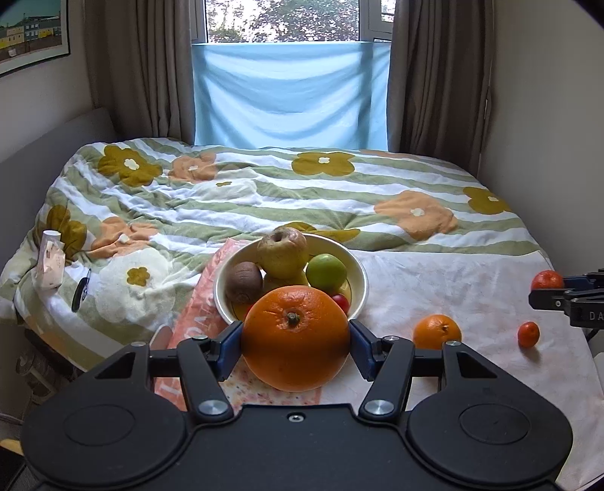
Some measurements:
> The point at (91,385) and the large glossy orange at (295,336): which is further from the camera? Reply in plain English.
Seen from the camera, of the point at (91,385) and the large glossy orange at (295,336) the further one is the large glossy orange at (295,336).
> The point at (139,76) and the cream bowl at (360,281): which is further from the camera? Reply in plain English.
Seen from the camera, of the point at (139,76) and the cream bowl at (360,281) the further one is the point at (139,76).
> The tiny mandarin at (528,334) and the pink-and-white towel at (472,287): which is further from the camera? Reply in plain English.
Seen from the camera, of the tiny mandarin at (528,334) and the pink-and-white towel at (472,287) the further one is the pink-and-white towel.
> The point at (71,342) and the brownish wrinkled apple at (282,253): which is further from the camera? Reply in plain English.
Seen from the camera, of the point at (71,342) and the brownish wrinkled apple at (282,253) the further one is the point at (71,342).
> The point at (90,201) and the kiwi at (243,281): which is further from the camera? Reply in plain English.
Seen from the camera, of the point at (90,201) and the kiwi at (243,281) the further one is the point at (90,201).
